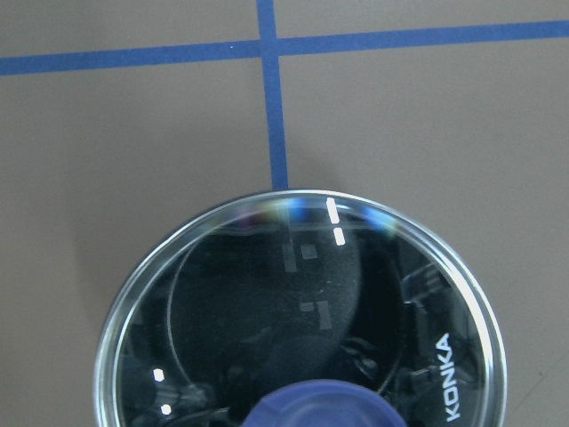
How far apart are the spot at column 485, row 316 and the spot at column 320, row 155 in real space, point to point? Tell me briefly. ~127 mm
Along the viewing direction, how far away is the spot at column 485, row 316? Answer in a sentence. It's about 208 mm away.
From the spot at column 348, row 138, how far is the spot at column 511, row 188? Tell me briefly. Best guess: 110 mm.
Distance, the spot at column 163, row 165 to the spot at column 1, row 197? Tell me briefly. Estimated: 98 mm.
